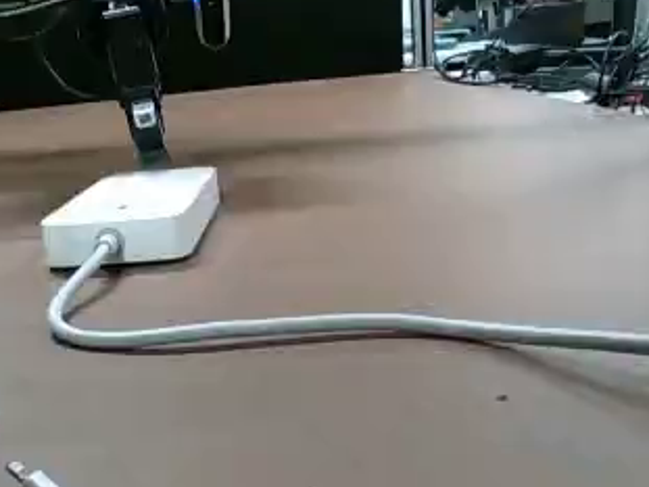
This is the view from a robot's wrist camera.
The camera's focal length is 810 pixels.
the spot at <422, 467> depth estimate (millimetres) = 234
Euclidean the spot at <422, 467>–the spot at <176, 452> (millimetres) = 77
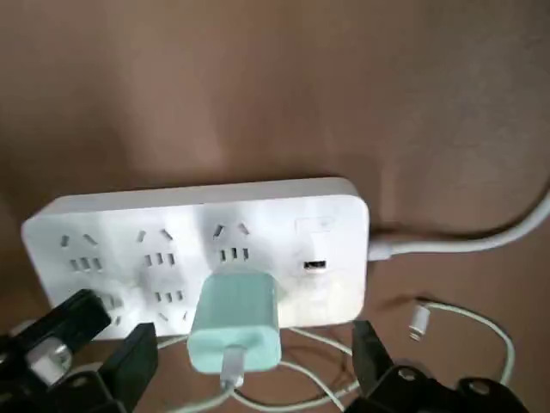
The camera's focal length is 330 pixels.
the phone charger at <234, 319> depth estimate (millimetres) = 154
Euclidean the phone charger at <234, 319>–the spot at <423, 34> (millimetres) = 168
